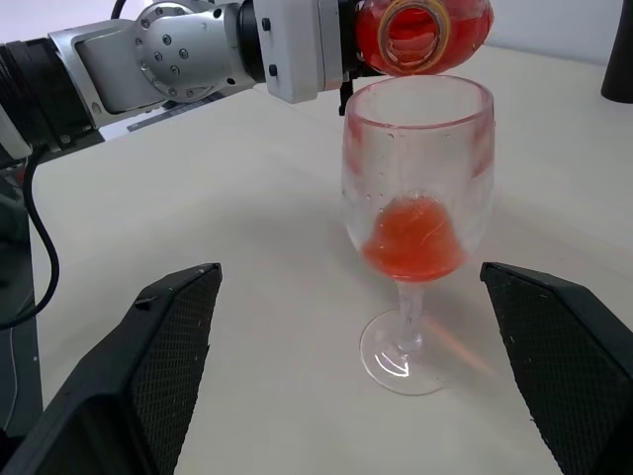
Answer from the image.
[INFO] nearer item, the point at column 70, row 138 vs the point at column 511, row 270: point at column 511, row 270
[INFO] line length the point at column 511, row 270 to the point at column 353, row 398 (mm): 196
[INFO] farther from lens, the point at column 226, row 53 or the point at column 294, row 144: point at column 294, row 144
